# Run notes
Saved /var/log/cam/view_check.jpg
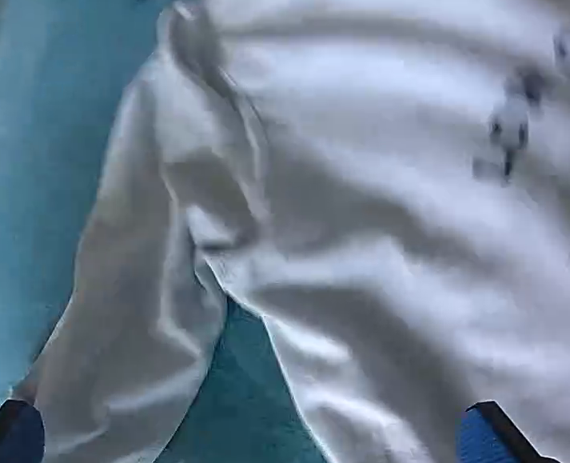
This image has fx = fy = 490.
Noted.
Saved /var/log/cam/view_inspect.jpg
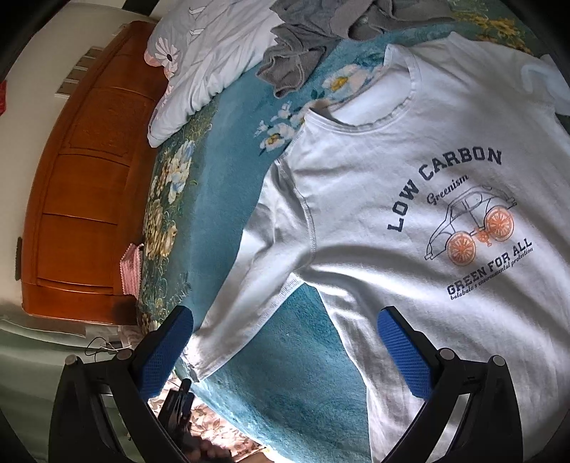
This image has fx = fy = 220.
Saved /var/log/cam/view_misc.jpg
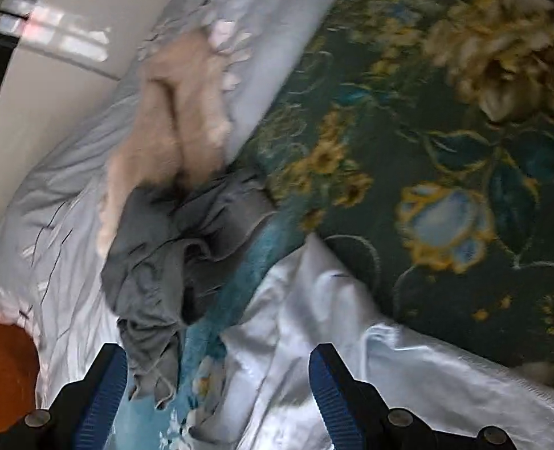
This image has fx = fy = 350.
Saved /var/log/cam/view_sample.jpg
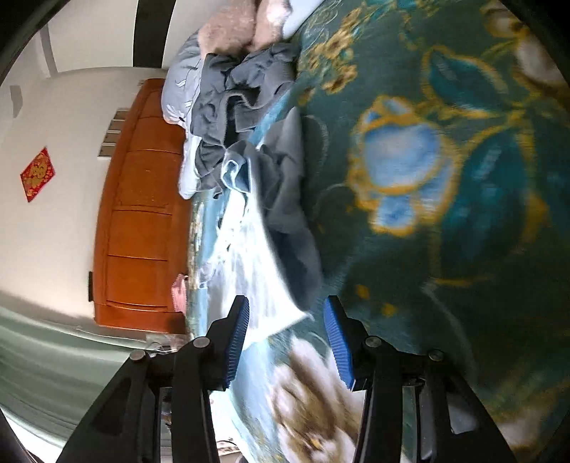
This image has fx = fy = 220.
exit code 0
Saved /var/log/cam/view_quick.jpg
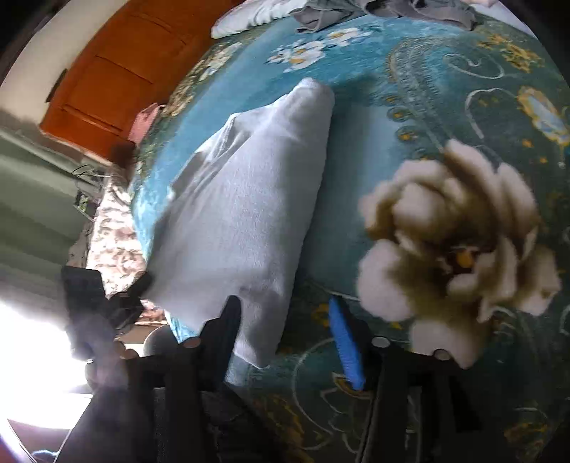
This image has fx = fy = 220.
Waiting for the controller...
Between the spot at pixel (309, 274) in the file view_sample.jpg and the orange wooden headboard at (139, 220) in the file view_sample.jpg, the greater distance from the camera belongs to the orange wooden headboard at (139, 220) in the file view_sample.jpg.
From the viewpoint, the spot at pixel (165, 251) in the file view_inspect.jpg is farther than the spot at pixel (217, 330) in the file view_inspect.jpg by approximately 22.3 cm.
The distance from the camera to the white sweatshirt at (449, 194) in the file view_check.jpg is 15.8 cm.
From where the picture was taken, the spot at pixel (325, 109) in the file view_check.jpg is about 18.8 cm away.
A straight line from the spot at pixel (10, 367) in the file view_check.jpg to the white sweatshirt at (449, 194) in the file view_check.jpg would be 24.7 cm long.
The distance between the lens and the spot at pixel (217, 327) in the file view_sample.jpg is 8.7 cm.
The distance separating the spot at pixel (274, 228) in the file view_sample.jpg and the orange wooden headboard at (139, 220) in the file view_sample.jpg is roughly 116.2 cm.
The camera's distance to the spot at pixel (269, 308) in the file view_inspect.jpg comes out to 25.6 cm.
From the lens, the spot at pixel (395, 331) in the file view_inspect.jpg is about 8.8 cm away.
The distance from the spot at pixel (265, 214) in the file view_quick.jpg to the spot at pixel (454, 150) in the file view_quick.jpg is 15.6 cm.
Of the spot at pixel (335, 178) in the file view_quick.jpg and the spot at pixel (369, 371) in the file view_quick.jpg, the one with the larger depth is the spot at pixel (335, 178) in the file view_quick.jpg.
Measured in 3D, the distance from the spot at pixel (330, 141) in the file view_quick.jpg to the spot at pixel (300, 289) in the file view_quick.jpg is 13.2 cm.
